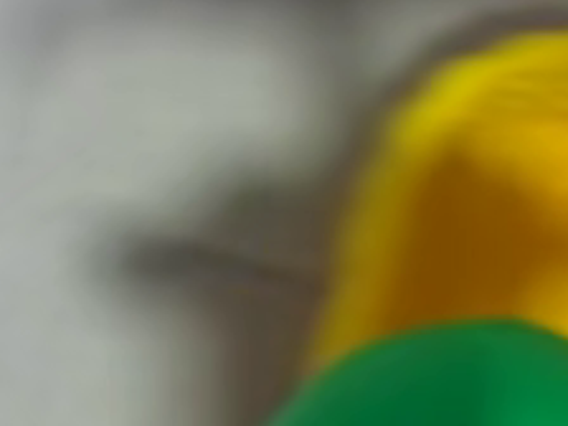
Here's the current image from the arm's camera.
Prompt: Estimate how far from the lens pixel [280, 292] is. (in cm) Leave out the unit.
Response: 33.9

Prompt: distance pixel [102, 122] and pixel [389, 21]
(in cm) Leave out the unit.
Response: 10.5

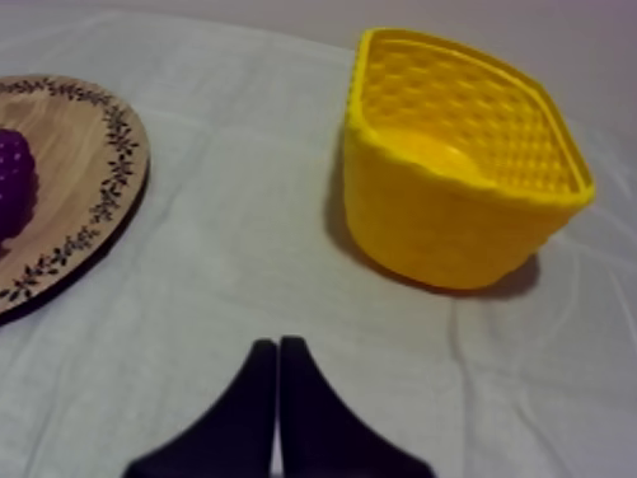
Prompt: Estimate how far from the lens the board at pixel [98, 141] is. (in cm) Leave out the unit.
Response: 38.5

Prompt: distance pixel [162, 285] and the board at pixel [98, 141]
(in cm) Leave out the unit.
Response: 16.2

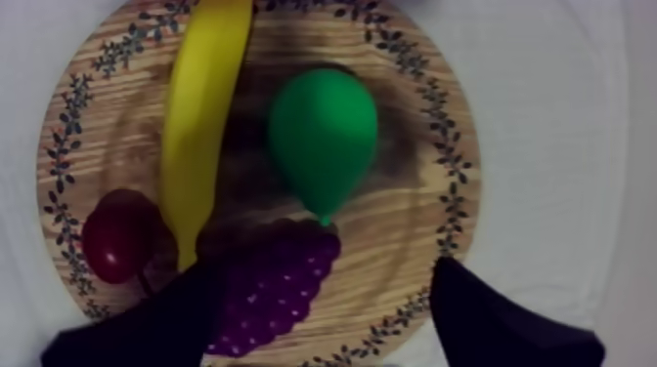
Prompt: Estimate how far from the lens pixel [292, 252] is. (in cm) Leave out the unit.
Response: 22.5

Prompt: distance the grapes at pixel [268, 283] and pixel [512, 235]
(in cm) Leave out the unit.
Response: 21.2

